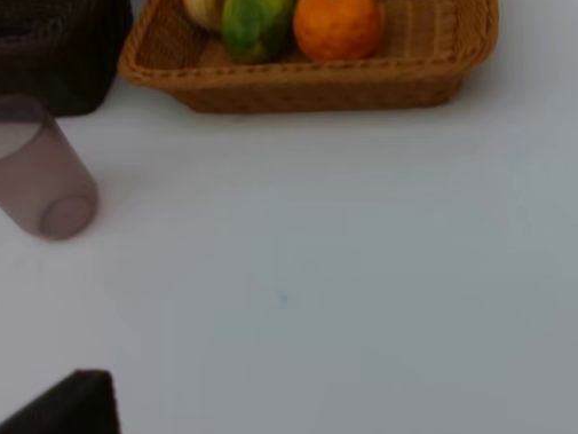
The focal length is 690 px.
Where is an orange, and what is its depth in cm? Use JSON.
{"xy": [335, 14], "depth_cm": 55.4}
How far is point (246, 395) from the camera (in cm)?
43.1
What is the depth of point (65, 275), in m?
0.515
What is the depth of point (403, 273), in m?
0.469
